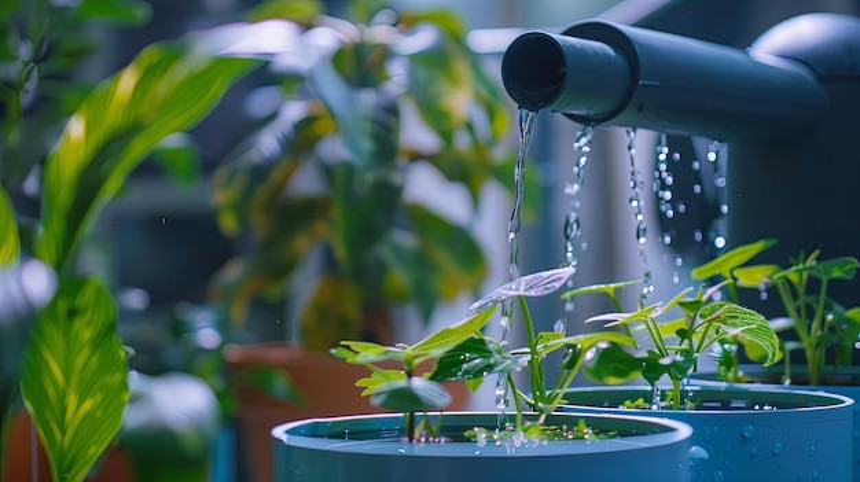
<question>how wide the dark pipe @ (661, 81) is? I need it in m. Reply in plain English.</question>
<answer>The breadth of the dark pipe @ (661, 81) is about 0.043 meters.</answer>
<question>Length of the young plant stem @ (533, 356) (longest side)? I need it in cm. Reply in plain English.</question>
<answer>Physically, the young plant stem @ (533, 356) is about 4.6 centimeters in length.</answer>
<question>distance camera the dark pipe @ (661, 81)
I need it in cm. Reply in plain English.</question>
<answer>Looking through the camera, the dark pipe @ (661, 81) is about 80.9 centimeters away.</answer>
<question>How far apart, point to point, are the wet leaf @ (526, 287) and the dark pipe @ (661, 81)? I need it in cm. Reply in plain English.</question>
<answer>The dark pipe @ (661, 81) lies at a distance from the wet leaf @ (526, 287) of about 14.4 centimeters.</answer>
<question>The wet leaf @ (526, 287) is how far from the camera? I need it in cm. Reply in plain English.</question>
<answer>The estimated depth of the wet leaf @ (526, 287) from the camera is 71.6 centimeters.</answer>
